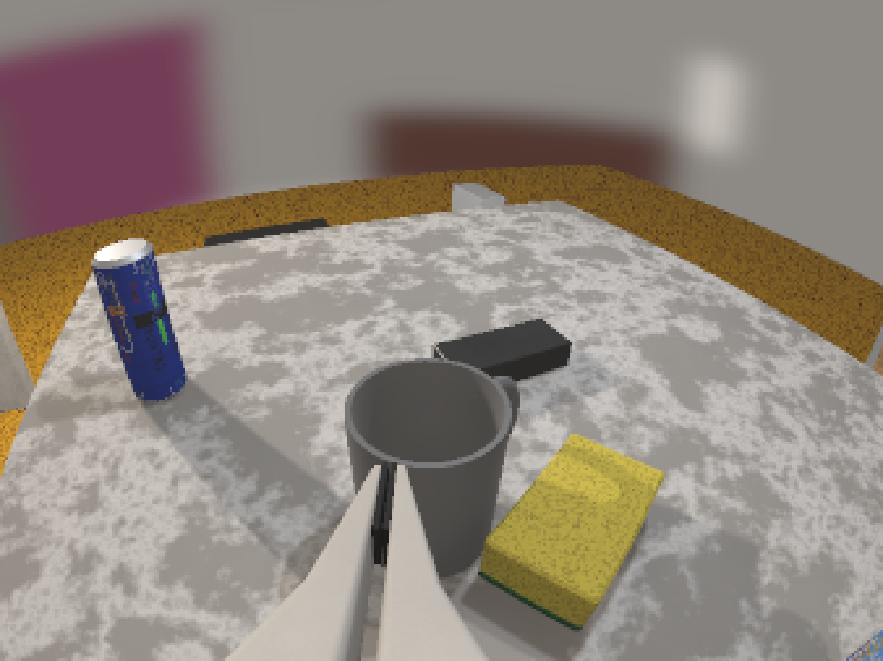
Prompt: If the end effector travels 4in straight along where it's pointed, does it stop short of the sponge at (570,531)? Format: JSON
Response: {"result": false}

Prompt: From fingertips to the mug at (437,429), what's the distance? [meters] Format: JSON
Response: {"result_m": 0.139}

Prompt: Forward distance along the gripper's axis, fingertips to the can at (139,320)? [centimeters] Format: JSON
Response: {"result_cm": 18.3}

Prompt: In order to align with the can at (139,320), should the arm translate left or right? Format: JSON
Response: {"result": "left"}

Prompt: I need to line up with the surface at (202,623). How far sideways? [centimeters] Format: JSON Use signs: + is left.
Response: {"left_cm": 10.9}

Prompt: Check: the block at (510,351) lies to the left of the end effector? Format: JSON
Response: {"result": false}

